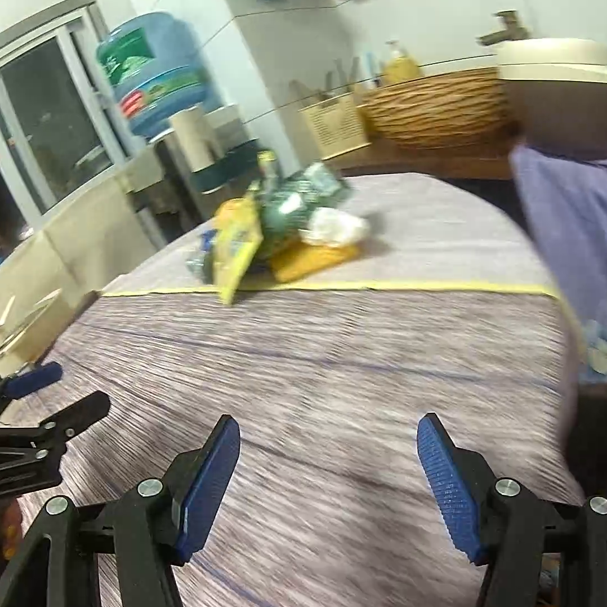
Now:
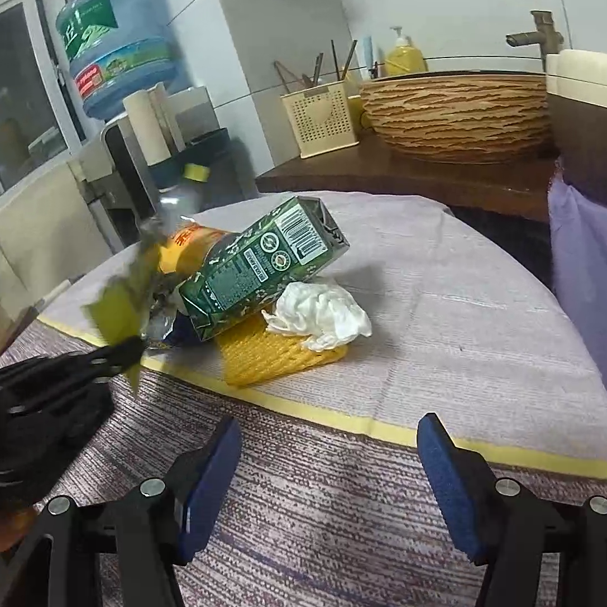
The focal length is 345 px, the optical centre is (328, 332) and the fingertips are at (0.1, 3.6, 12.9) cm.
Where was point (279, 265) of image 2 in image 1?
[309, 199]
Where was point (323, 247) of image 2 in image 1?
[335, 185]
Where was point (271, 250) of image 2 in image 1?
[303, 190]
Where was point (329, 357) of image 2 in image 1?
[346, 257]
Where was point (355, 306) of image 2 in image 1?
[361, 221]
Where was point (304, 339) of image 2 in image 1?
[327, 243]
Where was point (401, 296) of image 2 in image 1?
[397, 228]
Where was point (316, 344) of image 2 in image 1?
[335, 243]
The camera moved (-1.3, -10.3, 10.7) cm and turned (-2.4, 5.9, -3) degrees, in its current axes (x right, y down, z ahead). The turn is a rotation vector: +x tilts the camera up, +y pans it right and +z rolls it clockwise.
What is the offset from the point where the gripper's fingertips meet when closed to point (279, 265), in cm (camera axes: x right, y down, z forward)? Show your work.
In image 1: (309, 199)
Lens distortion: too large to triangulate
Depth by eye ≈ 19.9 cm
Right of the camera = (x - centre x) × depth / focal length = (279 - 328) × 19.9 / 345 = -2.8 cm
Down from the camera = (y - centre y) × depth / focal length = (265 - 332) × 19.9 / 345 = -3.9 cm
From the fingertips = (right, down, depth) - fingertips = (-2.8, -3.9, 19.9) - (0.1, 3.6, 12.9) = (-2.9, -7.5, 7.0) cm
Is that point where the fingertips would close? no
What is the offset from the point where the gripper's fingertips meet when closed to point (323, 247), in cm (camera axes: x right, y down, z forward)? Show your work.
In image 1: (335, 185)
Lens distortion: too large to triangulate
Depth by eye ≈ 19.1 cm
Right of the camera = (x - centre x) × depth / focal length = (323 - 328) × 19.1 / 345 = -0.3 cm
Down from the camera = (y - centre y) × depth / focal length = (247 - 332) × 19.1 / 345 = -4.7 cm
From the fingertips = (right, down, depth) - fingertips = (-0.3, -4.7, 19.1) - (0.1, 3.6, 12.9) = (-0.4, -8.3, 6.2) cm
Is that point where the fingertips would close? no
